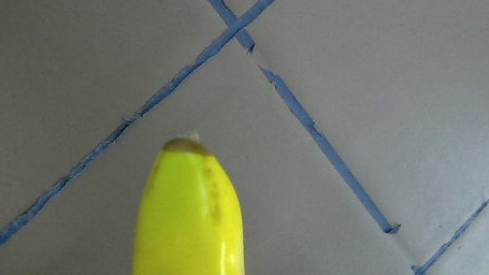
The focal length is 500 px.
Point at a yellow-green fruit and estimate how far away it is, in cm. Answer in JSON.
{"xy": [189, 274], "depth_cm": 16.7}
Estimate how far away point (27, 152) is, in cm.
35.8
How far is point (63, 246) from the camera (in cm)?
39.1
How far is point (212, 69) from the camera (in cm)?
39.5
